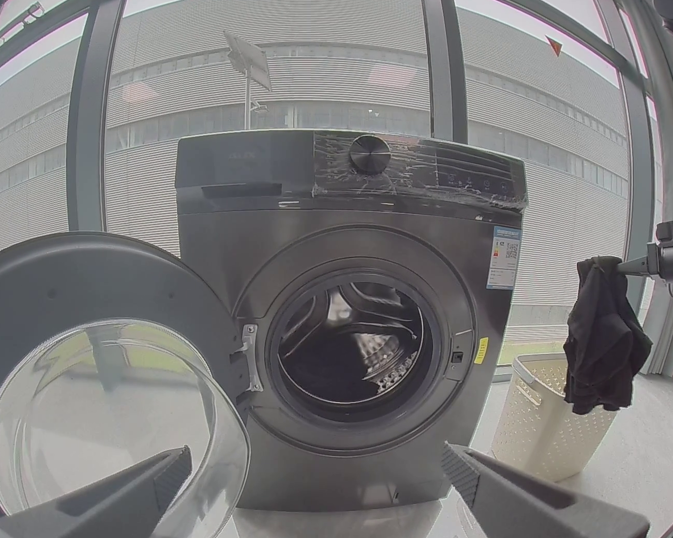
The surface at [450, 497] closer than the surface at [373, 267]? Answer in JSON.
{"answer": false}

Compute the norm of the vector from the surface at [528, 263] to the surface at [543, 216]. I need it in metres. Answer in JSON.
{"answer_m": 0.241}

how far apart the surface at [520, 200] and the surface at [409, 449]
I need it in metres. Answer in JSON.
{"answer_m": 0.538}

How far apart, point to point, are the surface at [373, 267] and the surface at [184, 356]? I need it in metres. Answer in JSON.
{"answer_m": 0.303}

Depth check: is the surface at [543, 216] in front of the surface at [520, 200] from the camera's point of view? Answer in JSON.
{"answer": false}

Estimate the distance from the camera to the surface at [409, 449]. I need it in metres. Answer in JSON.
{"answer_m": 0.493}

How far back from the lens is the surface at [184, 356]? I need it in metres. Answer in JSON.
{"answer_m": 0.268}

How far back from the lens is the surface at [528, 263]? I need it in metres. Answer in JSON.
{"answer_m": 1.164}

